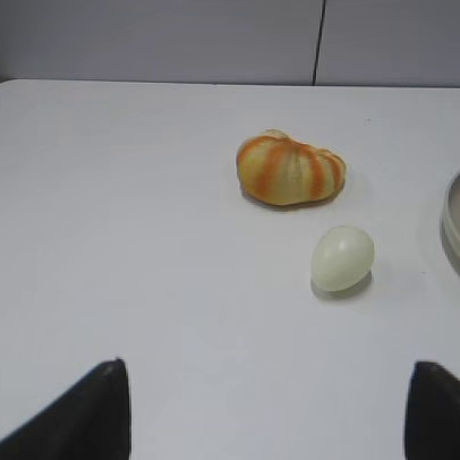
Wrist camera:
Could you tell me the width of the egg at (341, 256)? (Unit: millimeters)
48
